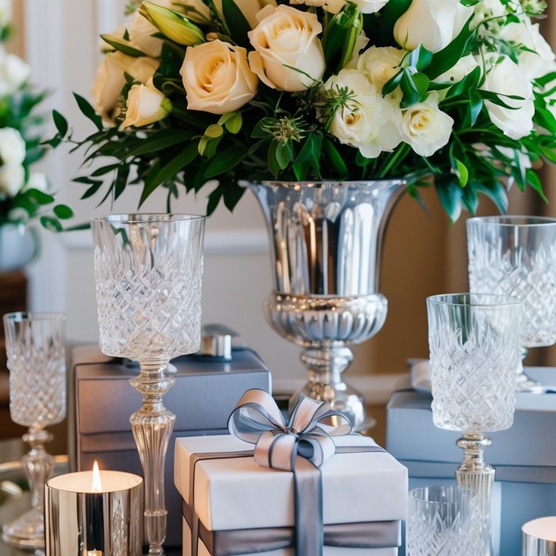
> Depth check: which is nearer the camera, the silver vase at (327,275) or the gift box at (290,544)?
gift box
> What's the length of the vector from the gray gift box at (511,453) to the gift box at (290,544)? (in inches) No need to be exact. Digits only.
9
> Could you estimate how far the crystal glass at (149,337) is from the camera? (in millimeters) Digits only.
1388
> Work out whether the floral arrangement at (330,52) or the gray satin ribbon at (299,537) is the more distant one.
floral arrangement
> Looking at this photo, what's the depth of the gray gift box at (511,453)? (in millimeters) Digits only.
1407
